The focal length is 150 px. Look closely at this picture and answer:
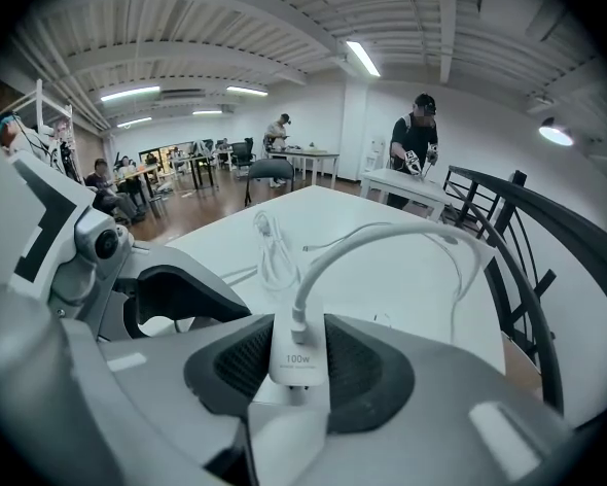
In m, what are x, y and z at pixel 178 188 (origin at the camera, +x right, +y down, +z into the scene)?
(-3.464, -1.487, 3.467)

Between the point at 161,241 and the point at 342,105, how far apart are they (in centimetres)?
443.5

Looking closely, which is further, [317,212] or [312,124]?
[312,124]

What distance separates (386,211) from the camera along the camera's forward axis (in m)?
0.449

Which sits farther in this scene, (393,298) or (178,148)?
(178,148)

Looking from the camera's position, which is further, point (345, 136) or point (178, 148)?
point (178, 148)

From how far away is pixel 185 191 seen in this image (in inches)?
129.94

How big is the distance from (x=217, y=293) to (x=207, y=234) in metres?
0.241

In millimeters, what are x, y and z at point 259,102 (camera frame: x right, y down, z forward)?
(-1434, -4620, 3931)

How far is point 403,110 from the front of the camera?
2170 millimetres

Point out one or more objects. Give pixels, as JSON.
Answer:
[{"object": "white cable", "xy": [387, 232]}, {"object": "charger", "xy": [292, 359]}]

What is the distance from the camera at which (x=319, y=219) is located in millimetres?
381

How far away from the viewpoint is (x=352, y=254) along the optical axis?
27.6cm

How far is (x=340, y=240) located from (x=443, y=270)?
0.721 feet

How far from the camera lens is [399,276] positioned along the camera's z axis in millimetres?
232

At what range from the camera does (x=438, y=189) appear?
89.5 centimetres

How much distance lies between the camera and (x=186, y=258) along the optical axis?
11.1 cm

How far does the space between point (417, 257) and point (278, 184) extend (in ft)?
11.685
